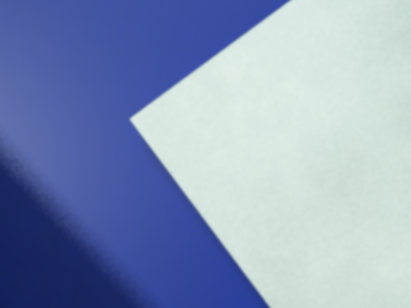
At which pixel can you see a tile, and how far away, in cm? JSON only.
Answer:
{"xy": [403, 162], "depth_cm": 12.1}

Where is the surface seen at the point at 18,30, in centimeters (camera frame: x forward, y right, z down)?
(13.9, -4.0, -2.7)

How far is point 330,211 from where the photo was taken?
0.123m

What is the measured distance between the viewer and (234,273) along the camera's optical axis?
13.6 centimetres

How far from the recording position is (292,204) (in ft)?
0.406

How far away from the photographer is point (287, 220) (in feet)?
0.407

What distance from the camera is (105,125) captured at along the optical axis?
0.138m

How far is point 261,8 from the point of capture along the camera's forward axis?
13.3 cm

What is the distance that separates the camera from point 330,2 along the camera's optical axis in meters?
0.122

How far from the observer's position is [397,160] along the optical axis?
121mm

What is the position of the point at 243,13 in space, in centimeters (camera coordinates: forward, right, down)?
(13.3, 0.9, -3.1)
